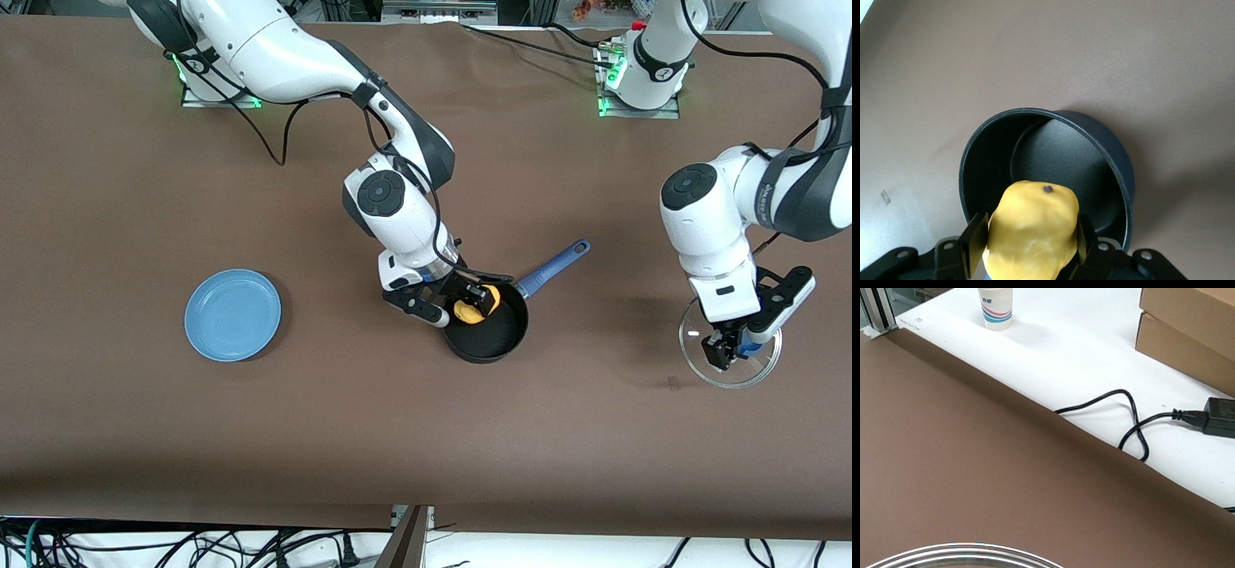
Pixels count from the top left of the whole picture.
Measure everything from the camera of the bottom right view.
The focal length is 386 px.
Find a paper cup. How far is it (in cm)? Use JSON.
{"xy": [995, 296], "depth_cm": 68.2}
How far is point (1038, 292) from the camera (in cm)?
82.1
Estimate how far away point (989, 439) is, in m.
0.535
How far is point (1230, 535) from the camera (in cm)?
41.2
